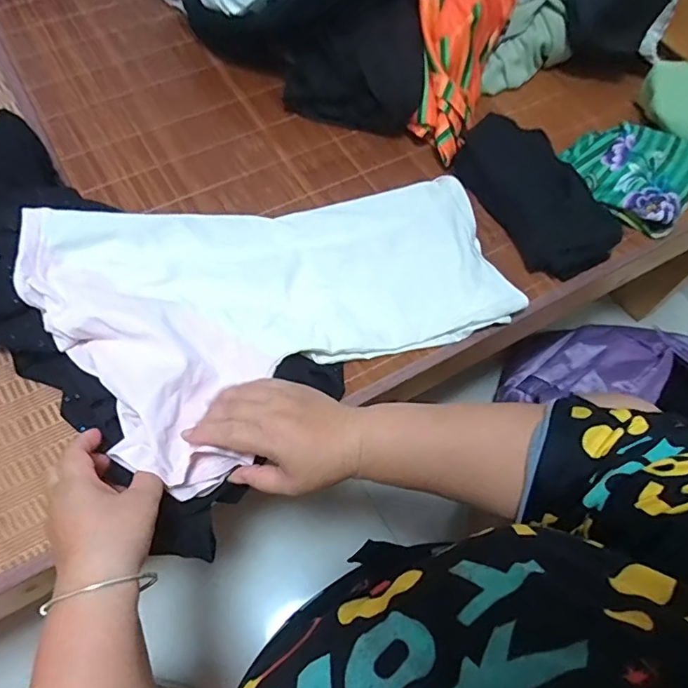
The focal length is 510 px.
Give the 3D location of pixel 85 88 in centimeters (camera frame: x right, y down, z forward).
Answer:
(-35.1, -34.2, 72.5)

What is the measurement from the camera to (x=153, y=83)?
73.0cm

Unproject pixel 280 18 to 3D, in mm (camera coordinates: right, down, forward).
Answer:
(-77, -392, 664)

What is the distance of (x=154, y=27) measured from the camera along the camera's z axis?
0.787 metres

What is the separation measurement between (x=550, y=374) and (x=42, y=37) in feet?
2.939

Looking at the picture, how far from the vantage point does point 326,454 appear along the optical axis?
0.386m

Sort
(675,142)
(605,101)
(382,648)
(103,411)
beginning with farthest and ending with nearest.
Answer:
(605,101) → (675,142) → (103,411) → (382,648)

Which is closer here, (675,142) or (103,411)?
(103,411)

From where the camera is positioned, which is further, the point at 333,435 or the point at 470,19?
the point at 470,19

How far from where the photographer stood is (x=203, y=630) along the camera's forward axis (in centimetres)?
73.7

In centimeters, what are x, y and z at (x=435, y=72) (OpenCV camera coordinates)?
(10.9, -32.1, 65.0)

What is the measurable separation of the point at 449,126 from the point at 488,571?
0.548 metres

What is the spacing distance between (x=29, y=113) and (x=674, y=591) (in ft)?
2.735

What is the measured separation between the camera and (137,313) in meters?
0.448

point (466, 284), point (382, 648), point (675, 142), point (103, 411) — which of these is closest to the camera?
point (382, 648)

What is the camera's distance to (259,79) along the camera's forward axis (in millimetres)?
712

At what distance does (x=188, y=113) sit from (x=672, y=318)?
1.048m

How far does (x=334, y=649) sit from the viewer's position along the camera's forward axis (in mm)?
250

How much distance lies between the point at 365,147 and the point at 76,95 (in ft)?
1.307

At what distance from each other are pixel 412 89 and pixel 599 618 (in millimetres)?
611

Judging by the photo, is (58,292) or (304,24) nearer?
(58,292)

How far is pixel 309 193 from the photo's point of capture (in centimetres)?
63.9

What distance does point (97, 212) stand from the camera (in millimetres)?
503
